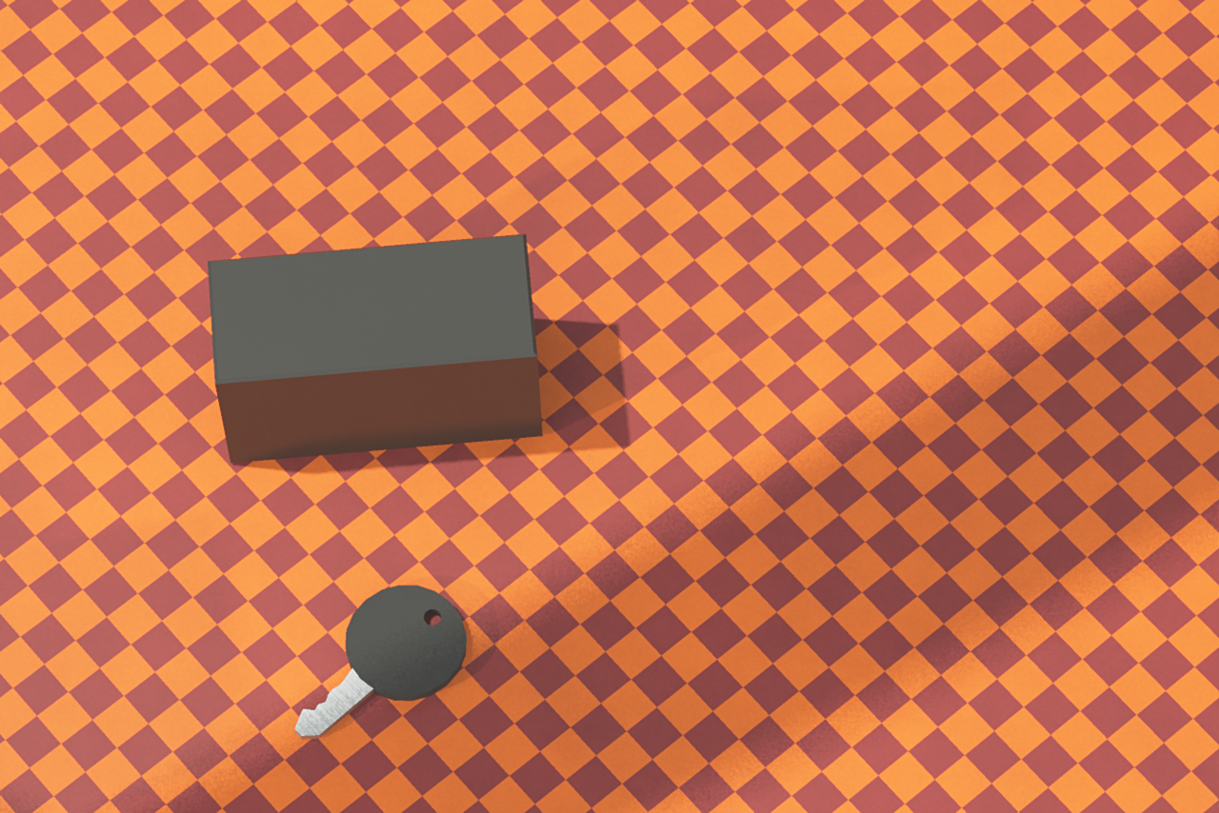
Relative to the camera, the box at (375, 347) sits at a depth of 109.3 cm.
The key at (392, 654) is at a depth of 110.4 cm.
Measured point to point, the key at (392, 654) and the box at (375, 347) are 6.9 cm apart.
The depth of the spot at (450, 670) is 110.2 cm.
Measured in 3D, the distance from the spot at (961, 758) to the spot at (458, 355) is 14.3 cm.
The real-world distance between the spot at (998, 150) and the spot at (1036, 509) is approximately 9.3 cm.
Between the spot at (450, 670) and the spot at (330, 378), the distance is 7.1 cm.
